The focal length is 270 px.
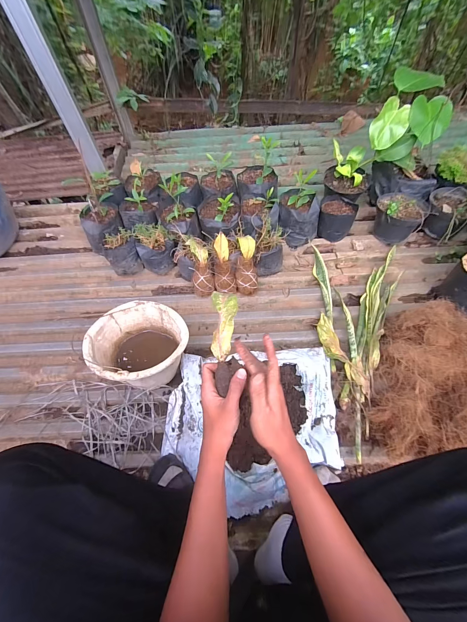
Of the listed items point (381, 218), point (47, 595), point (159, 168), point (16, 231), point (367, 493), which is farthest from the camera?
point (159, 168)

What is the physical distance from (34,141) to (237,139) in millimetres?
1145

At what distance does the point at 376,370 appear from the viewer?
0.72 meters

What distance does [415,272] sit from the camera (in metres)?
0.95

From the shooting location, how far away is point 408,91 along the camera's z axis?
896mm

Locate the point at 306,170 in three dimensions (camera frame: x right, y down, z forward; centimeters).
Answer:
(34.3, -65.7, 126.5)

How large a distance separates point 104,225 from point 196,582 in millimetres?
1015

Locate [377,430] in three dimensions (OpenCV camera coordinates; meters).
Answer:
(0.347, 0.290, 0.653)

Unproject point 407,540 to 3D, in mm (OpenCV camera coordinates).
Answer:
(225, 296, 349)

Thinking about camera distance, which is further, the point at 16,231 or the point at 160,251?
the point at 16,231

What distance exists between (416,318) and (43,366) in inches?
42.74

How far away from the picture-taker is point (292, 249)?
1.06 m

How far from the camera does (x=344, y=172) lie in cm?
97.8

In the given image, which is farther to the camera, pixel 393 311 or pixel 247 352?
pixel 393 311

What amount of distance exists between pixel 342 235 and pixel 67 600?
111.8 cm

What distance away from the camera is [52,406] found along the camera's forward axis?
2.541 feet

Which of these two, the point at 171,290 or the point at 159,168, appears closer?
the point at 171,290

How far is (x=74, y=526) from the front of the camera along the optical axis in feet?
1.07

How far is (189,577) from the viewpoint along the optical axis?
0.33m

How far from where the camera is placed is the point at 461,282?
780mm

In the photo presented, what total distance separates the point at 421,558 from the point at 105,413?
2.320 ft

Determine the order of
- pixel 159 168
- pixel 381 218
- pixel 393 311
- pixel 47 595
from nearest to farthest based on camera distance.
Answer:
1. pixel 47 595
2. pixel 393 311
3. pixel 381 218
4. pixel 159 168

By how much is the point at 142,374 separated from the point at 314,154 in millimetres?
1341
